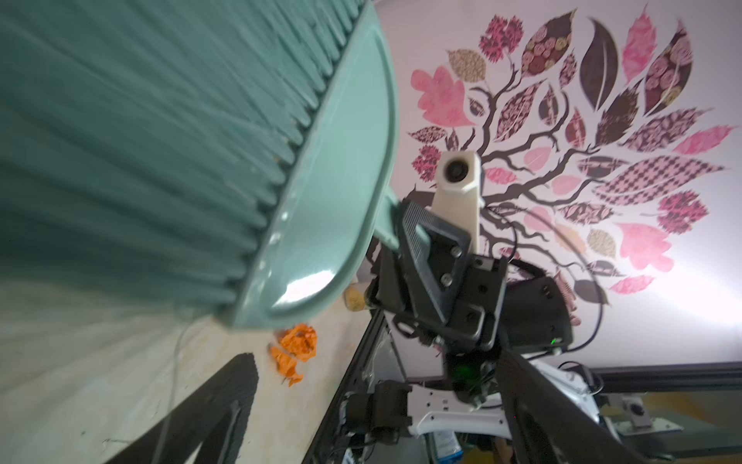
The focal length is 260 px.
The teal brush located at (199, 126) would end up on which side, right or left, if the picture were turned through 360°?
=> left
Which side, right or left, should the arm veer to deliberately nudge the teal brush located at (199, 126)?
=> left
